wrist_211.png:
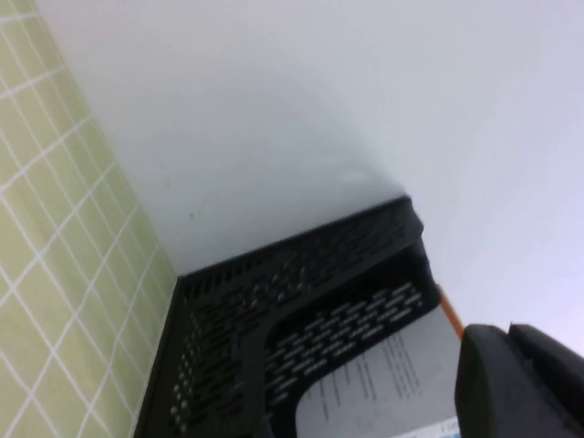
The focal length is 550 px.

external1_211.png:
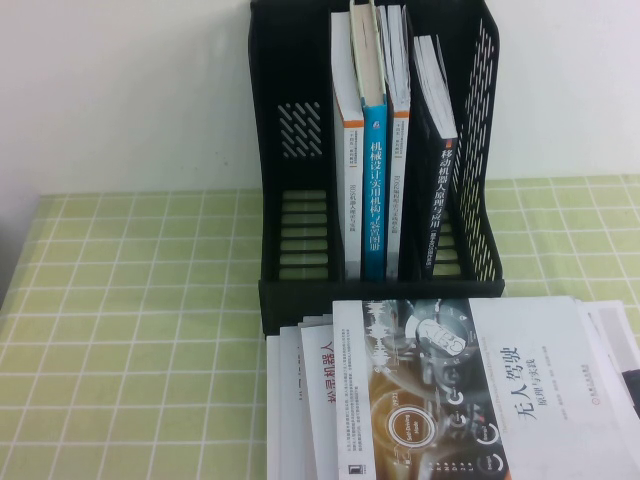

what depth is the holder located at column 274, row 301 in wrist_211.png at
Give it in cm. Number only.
51.1
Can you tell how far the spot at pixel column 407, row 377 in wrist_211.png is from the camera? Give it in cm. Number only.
48.9
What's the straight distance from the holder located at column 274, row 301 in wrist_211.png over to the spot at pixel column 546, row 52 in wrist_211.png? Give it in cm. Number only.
36.0
